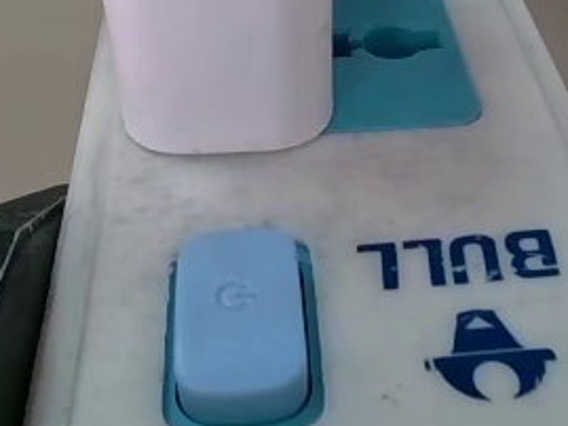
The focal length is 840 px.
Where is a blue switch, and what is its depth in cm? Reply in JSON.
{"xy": [237, 323], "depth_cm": 6.9}
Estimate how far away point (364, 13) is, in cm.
10.4
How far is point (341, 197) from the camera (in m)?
0.082
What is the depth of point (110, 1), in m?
0.080
